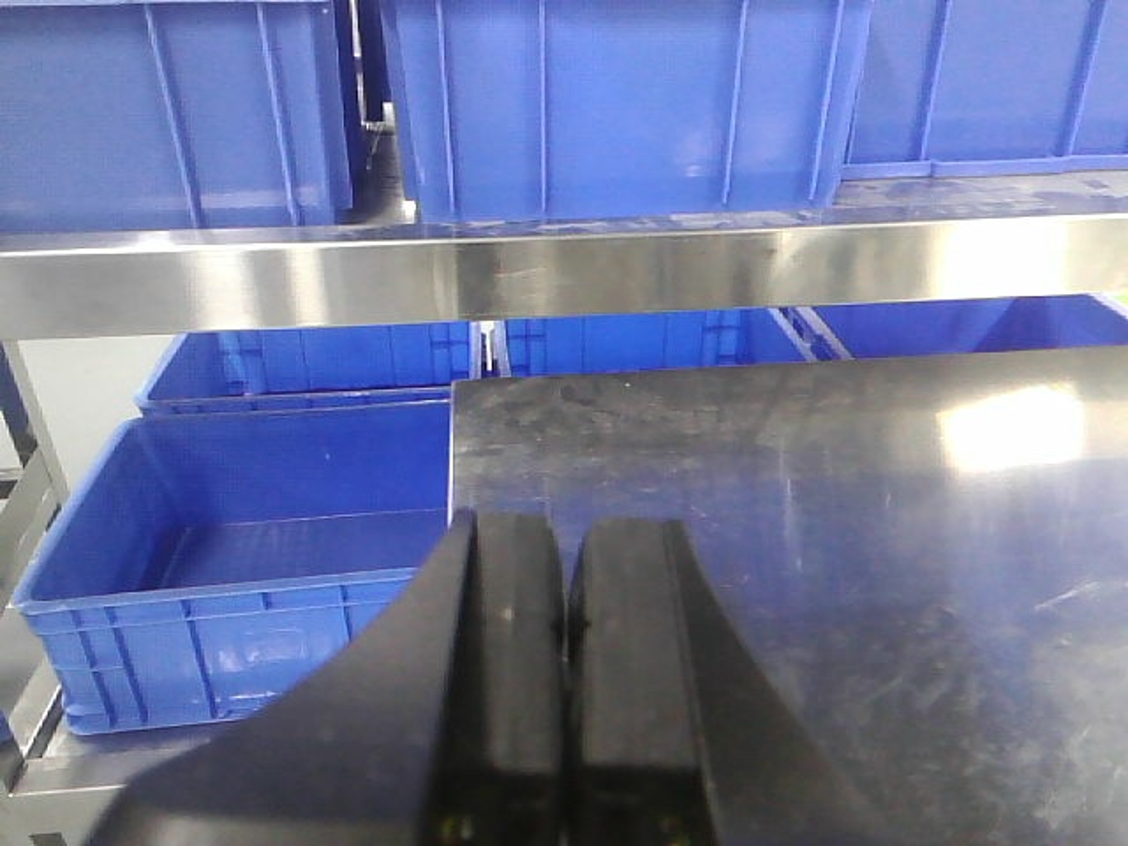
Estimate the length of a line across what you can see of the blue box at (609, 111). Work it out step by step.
True size: about 31.9 cm
Opposite edges: (397, 111), (852, 111)
Apparent size = 852 - 397 = 455 px
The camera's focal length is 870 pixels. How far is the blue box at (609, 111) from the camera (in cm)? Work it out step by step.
Distance = focal length * true size / apparent size = 870 * 31.9 / 455 = 61.0 cm
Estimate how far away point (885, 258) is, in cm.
60.1
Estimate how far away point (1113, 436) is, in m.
0.542
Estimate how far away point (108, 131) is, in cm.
56.9
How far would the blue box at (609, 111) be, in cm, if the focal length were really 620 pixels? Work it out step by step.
Distance = focal length * true size / apparent size = 620 * 31.9 / 455 = 43.5 cm
